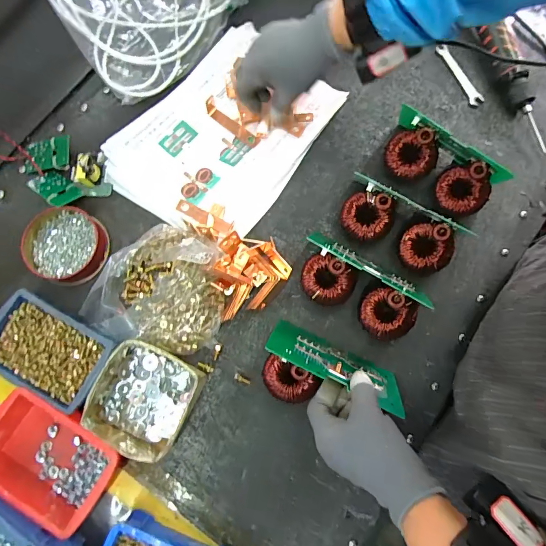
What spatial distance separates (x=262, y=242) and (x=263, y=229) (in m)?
0.030

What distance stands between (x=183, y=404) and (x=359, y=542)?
0.858 ft

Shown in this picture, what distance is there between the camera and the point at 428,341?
48.1 centimetres

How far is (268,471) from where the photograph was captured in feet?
1.461

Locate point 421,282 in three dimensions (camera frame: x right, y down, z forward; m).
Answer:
(0.200, 0.013, 0.495)

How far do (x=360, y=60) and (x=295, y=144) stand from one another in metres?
0.153

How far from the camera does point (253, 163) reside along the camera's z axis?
53.1 centimetres

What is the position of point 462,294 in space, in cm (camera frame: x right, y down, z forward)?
(25.3, 2.9, 49.2)

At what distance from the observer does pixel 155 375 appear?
0.465 m

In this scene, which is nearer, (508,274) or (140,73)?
(508,274)

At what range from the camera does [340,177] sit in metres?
0.537

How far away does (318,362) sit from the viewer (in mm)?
413

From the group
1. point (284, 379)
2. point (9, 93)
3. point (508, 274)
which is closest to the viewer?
point (284, 379)

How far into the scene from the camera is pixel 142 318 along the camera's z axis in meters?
0.482

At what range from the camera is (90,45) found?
570mm

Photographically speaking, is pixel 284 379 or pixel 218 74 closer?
pixel 284 379

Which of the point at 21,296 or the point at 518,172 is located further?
the point at 518,172

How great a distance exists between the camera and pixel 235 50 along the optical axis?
56.4cm

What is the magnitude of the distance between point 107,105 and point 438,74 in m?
0.513

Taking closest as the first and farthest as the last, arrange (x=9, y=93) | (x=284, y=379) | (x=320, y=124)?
(x=284, y=379)
(x=320, y=124)
(x=9, y=93)

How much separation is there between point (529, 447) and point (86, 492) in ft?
1.479

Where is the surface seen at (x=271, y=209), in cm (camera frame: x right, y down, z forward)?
(-0.2, -9.0, 52.3)

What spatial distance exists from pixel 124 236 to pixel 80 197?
0.081 meters
